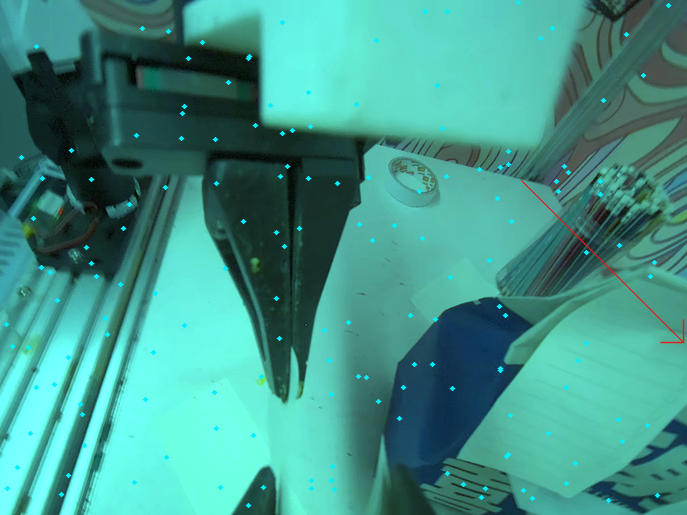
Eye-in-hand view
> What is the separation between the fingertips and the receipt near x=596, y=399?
5.9 inches
